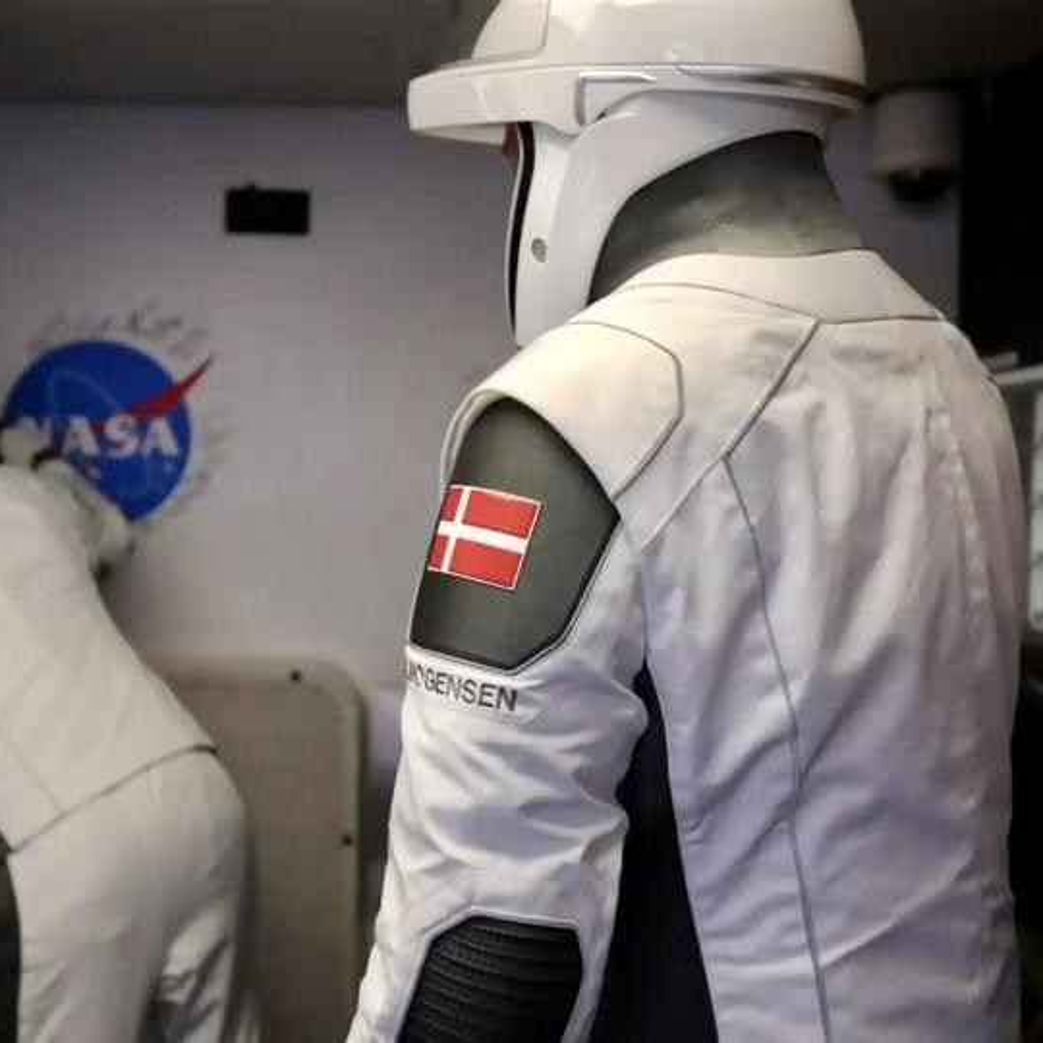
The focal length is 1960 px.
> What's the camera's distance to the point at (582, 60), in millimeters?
Approximately 1935 mm
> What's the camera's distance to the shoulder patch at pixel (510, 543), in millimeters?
Approximately 1768 mm
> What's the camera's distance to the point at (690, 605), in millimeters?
Approximately 1774 mm
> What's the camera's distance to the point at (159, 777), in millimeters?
Approximately 2718 mm
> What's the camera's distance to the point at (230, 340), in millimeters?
Approximately 3358 mm
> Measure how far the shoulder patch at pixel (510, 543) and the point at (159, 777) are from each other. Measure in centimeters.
Approximately 111.4 cm
